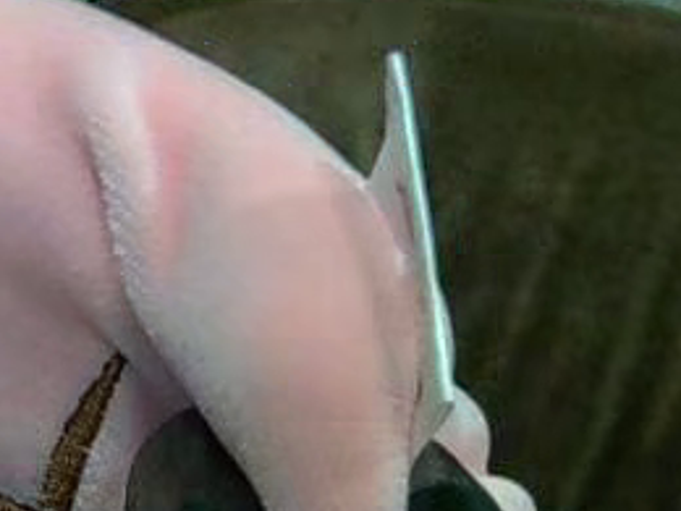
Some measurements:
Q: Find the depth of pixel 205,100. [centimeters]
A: 9.8
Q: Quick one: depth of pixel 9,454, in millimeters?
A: 109
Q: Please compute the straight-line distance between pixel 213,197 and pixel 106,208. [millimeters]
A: 14
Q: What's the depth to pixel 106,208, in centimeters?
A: 9.8
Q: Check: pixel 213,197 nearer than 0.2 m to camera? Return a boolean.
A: True
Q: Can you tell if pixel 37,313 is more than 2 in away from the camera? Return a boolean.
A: True
